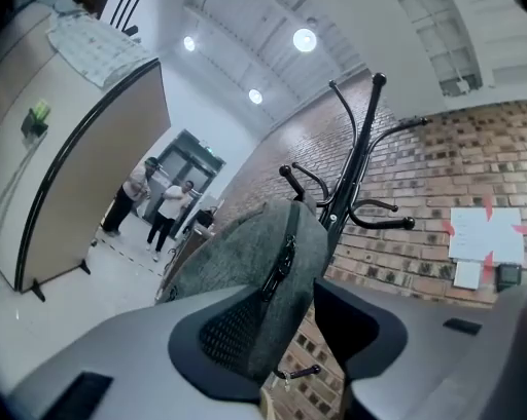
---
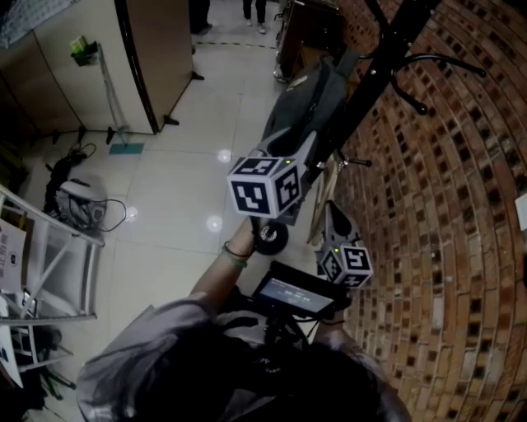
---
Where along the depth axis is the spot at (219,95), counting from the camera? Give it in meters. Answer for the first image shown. 4.2 m
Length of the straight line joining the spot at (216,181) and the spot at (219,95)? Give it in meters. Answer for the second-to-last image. 2.7 m
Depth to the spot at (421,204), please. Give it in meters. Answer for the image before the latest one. 0.5 m
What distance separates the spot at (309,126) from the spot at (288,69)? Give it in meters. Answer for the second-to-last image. 2.5 m
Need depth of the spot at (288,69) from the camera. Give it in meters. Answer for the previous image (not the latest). 3.2 m
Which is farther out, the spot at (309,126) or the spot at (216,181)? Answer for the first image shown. the spot at (216,181)
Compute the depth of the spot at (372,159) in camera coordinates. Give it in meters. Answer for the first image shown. 0.8 m
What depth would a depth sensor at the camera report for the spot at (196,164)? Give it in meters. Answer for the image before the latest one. 4.4 m
